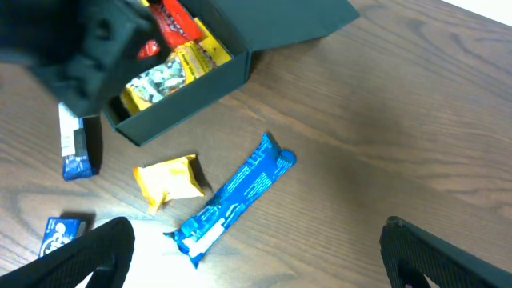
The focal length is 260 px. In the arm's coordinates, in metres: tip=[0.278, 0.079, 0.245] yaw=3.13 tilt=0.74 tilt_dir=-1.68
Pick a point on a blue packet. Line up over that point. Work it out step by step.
Blue packet: at (269, 162)
Where the gripper would land: (236, 228)
Offset right in the image ≈ 0.038 m
Offset up in the image ≈ 0.079 m
Image right, in the arm's axes = (cos(yaw), sin(yaw)) = (cos(3.13), sin(3.13)) = (-1.000, 0.012)
Image up, in the arm's axes = (-sin(yaw), cos(yaw)) = (-0.012, -1.000)
Move = offset right × image right + offset up × image up = 0.038 × (-1.000, 0.012) + 0.079 × (-0.012, -1.000) = (-0.039, -0.079) m
Goal = tip + move = (0.278, 0.079) + (-0.039, -0.079) = (0.239, 0.000) m
Length of the move = √((-0.039)² + (-0.079)²) = 0.088 m
Lined up to begin with (within 0.02 m)? 0.088 ≥ 0.02, so no
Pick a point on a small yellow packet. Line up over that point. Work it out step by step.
Small yellow packet: at (166, 180)
Where the gripper would land: (236, 228)
Offset right in the image ≈ -0.090 m
Offset up in the image ≈ 0.056 m
Image right, in the arm's axes = (cos(yaw), sin(yaw)) = (cos(3.13), sin(3.13)) = (-1.000, 0.012)
Image up, in the arm's axes = (-sin(yaw), cos(yaw)) = (-0.012, -1.000)
Move = offset right × image right + offset up × image up = -0.090 × (-1.000, 0.012) + 0.056 × (-0.012, -1.000) = (0.089, -0.057) m
Goal = tip + move = (0.278, 0.079) + (0.089, -0.057) = (0.367, 0.022) m
Length of the move = √(0.089² + (-0.057)²) = 0.106 m
Lined up to begin with (within 0.02 m)? 0.106 ≥ 0.02, so no
